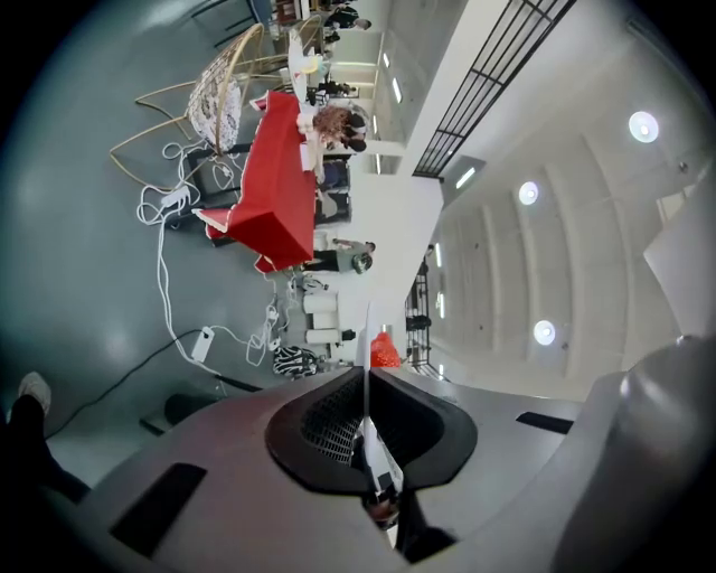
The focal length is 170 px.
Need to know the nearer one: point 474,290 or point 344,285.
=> Point 344,285
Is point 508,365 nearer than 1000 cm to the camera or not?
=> Yes
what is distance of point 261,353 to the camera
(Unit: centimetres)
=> 157 cm
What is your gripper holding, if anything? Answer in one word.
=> Nothing
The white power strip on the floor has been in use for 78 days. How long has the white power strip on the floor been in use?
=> It has been in use for 78 days.
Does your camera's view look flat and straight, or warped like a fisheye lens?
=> It looks warped like a fisheye lens, with dark rounded corners.
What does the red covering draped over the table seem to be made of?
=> It seems to be made of fabric.
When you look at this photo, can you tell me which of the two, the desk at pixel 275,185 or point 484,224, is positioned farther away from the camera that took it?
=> Point 484,224
